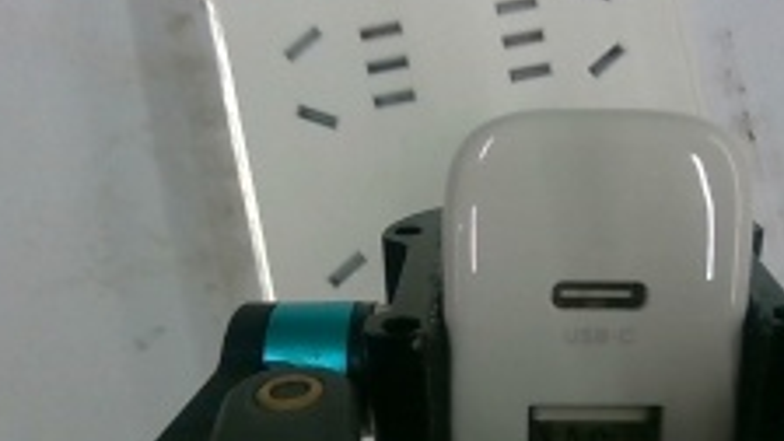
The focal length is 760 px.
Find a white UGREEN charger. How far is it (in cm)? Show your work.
Location: (600, 211)
Edge pixels: (453, 357), (736, 357)
Apparent size = 736 − 453 = 283 px
Actual size ≈ 3.3 cm
Distance from the camera = focal length × actual size / apparent size = 760 × 3.3 / 283 = 8.9 cm
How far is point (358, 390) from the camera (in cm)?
8.9
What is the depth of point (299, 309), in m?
0.10
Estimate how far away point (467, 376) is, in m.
0.09
